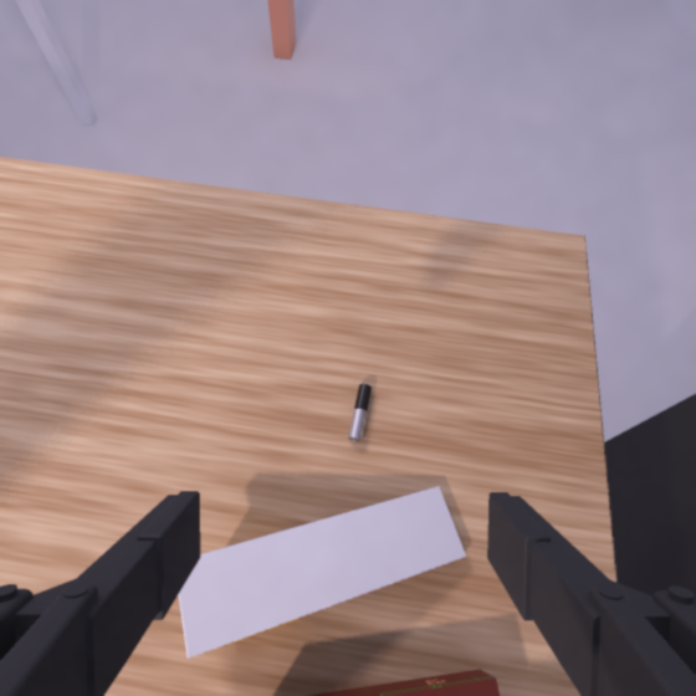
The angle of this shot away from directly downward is 27°.
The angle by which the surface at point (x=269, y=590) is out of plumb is 74°.
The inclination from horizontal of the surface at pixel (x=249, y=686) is 0°.
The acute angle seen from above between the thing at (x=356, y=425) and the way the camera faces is 8°.
